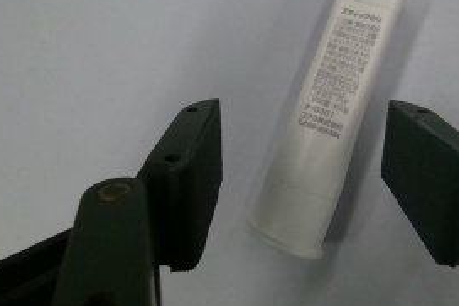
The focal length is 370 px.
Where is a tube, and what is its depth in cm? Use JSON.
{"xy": [289, 222], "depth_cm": 10.7}
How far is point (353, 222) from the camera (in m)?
0.13
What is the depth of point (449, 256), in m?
0.08
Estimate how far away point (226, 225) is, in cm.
13.8
